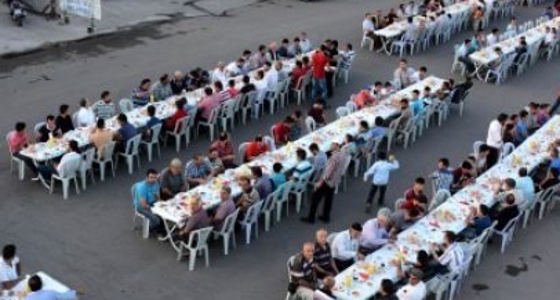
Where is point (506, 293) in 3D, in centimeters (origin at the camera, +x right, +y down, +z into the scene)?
(367, 233, 1279)

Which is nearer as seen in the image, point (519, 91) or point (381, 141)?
point (381, 141)

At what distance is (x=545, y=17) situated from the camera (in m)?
27.8

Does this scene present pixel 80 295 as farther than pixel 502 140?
No

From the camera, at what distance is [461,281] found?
12730 millimetres

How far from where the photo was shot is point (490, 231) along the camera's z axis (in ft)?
44.0

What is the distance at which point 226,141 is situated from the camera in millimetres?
14715

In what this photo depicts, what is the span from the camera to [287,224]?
14.2m

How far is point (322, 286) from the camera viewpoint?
10875 millimetres

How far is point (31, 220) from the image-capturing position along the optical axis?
13.2m

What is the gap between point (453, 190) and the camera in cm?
1465

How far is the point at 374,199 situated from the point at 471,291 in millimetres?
3147

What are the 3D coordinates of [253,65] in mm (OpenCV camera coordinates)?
(-672, -2068, 19498)

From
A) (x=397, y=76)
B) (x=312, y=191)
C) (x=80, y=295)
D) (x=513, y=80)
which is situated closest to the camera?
(x=80, y=295)

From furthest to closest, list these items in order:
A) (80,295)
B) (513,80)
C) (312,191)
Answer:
(513,80) → (312,191) → (80,295)

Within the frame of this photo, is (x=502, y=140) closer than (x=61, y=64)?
Yes

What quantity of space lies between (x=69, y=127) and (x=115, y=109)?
232 cm

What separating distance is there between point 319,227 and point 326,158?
1.38 m

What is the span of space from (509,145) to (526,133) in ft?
4.13

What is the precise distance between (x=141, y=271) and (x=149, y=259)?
0.38 metres

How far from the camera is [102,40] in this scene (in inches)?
893

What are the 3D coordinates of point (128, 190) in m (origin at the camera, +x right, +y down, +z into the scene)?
(-2.85, 0.75, 14.65)

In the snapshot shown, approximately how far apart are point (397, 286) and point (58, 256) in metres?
5.37
